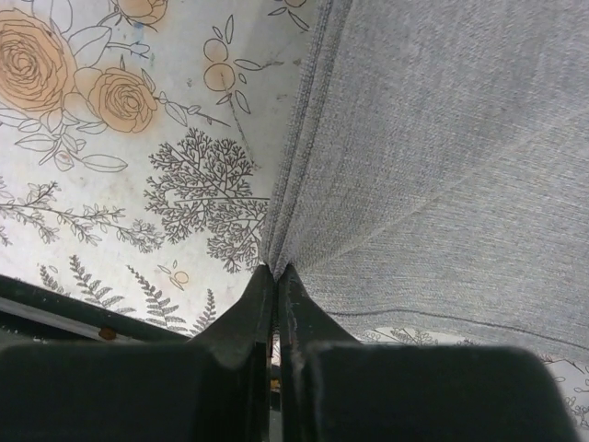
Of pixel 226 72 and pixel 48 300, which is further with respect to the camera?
pixel 48 300

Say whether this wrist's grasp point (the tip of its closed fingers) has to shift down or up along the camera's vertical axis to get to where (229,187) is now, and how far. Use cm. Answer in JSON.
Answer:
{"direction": "up", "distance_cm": 3.5}

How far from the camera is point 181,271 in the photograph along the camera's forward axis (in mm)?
203

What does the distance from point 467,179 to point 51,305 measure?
227mm

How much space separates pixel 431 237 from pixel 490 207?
0.03m

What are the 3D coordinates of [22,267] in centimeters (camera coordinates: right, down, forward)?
(-14.3, 2.4, 20.2)

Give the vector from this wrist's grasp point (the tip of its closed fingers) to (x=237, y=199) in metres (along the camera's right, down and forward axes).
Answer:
(-0.020, -0.030, 0.036)

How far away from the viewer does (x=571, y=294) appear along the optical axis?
0.21m

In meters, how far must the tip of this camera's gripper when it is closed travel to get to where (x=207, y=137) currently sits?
0.07

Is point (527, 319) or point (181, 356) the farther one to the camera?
point (527, 319)

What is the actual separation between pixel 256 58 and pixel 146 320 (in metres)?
0.15

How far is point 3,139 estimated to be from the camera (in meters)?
0.17

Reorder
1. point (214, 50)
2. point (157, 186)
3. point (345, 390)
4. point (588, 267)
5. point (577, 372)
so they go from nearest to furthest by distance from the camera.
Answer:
point (345, 390), point (214, 50), point (157, 186), point (588, 267), point (577, 372)

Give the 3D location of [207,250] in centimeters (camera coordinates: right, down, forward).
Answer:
(-4.4, 1.5, 19.8)

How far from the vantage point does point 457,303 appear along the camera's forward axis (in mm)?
215

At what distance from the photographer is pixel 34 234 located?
0.19 m

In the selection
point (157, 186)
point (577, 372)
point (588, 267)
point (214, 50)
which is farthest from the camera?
point (577, 372)

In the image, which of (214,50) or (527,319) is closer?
(214,50)

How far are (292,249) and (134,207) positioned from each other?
0.257 feet

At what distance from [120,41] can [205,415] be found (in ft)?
0.53

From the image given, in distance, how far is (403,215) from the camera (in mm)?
192

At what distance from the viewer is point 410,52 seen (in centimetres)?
15.9

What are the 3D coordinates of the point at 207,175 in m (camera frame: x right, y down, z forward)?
(-0.040, -0.021, 0.180)

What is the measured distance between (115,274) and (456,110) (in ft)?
0.60

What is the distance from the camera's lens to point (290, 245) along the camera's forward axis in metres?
0.20

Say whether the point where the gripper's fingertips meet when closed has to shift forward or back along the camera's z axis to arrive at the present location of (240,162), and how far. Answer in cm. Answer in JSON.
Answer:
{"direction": "forward", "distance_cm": 2.8}

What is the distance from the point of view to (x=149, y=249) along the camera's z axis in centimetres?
19.7
